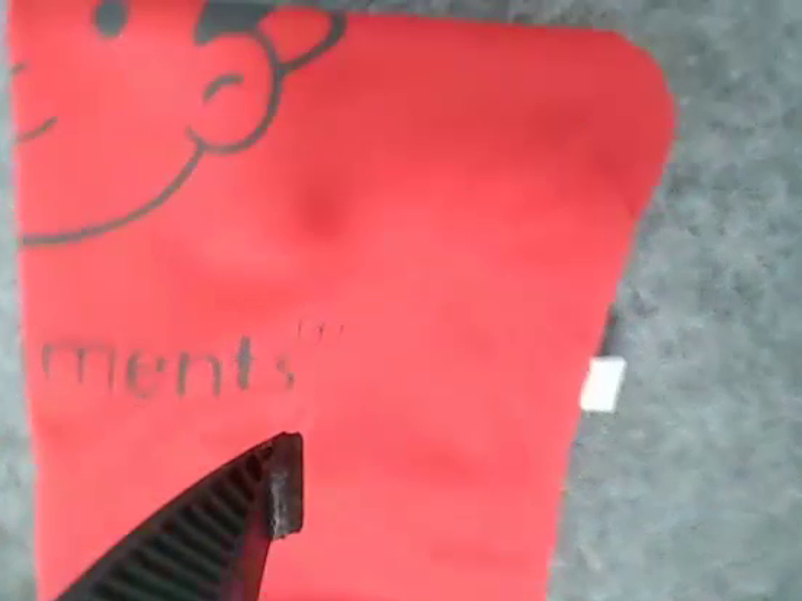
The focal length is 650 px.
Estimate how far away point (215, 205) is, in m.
0.173
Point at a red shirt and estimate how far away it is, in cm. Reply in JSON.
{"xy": [352, 232], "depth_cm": 17.3}
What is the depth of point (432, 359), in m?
0.185
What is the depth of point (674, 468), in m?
0.194
